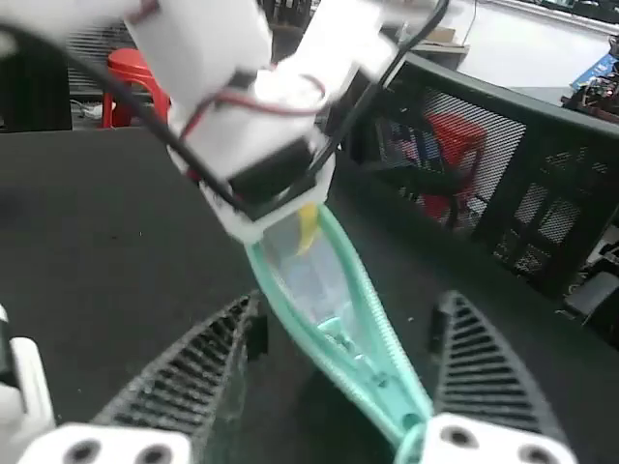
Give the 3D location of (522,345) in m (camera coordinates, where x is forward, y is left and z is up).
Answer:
(0.392, -0.185, -0.101)

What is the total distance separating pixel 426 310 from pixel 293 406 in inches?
6.27

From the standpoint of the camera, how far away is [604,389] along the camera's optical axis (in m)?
0.371

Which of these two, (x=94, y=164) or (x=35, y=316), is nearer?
(x=35, y=316)

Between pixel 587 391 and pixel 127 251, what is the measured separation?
41.2 cm

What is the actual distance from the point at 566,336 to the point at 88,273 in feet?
1.408

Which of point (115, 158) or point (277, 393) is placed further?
point (115, 158)

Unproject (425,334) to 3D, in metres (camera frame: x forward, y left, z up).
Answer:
(0.378, -0.094, -0.089)

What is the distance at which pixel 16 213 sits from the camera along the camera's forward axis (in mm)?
398

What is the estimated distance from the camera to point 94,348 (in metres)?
0.308

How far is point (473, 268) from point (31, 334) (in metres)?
0.399

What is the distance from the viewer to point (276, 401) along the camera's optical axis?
1.001 feet

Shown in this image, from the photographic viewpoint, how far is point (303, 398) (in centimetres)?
31.1

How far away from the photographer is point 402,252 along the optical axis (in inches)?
18.10

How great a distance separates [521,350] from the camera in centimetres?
38.6

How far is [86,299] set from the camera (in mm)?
339

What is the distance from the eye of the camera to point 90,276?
35.8cm

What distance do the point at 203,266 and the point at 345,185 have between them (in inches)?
8.76

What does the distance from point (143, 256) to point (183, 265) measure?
0.035 meters

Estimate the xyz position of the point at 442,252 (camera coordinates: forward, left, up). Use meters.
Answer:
(0.472, -0.137, -0.022)
